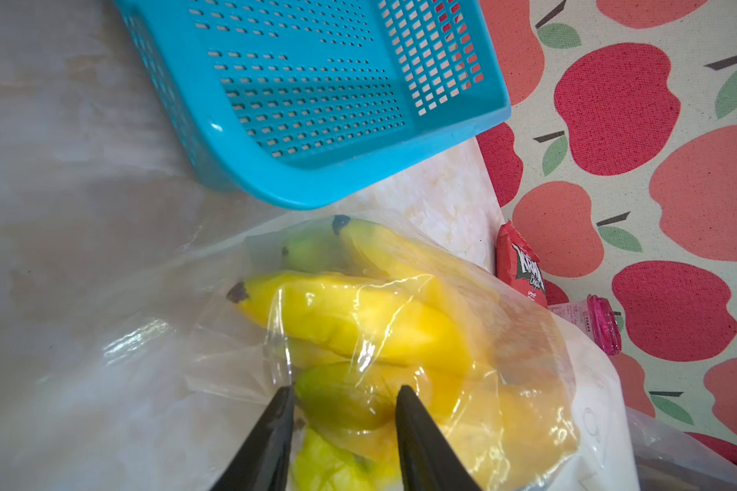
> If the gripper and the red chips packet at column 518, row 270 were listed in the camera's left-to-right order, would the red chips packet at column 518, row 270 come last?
yes
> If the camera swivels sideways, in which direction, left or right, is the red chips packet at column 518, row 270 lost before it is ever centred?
left
